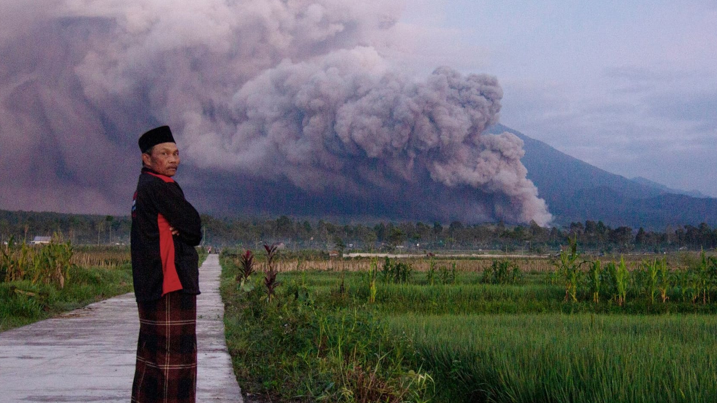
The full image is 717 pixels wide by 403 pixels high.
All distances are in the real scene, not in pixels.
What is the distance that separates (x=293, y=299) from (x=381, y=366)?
410 centimetres

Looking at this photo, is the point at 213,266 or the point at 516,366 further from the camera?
the point at 213,266

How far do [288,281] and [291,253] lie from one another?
41.9m

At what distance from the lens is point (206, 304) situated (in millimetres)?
12169

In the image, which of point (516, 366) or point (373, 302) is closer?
point (516, 366)

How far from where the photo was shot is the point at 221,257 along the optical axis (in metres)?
53.8

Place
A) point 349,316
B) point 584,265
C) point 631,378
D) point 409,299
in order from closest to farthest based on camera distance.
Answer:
point 631,378 < point 349,316 < point 409,299 < point 584,265

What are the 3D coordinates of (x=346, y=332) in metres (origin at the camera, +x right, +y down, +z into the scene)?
(-0.11, 1.24, 5.81)

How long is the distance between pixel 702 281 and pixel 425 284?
733 cm

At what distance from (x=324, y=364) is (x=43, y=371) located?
2.43 meters

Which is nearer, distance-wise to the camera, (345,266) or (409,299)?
(409,299)

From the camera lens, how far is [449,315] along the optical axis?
1109 cm

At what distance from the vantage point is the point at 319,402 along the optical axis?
4.22 metres

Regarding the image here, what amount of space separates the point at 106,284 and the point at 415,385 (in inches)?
566

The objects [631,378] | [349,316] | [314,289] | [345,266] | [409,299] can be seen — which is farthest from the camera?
[345,266]

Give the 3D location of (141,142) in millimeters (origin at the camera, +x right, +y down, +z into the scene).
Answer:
(-1197, -323, 3451)

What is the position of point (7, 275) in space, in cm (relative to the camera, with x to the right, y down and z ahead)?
(-735, 157, 1319)

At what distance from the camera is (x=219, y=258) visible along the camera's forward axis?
2014 inches

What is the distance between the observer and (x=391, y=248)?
71.7 m

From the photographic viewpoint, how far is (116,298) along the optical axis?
1405cm

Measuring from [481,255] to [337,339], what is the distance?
2736 inches

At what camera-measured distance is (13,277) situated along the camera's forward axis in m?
13.6

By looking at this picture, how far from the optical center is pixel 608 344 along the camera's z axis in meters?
5.56
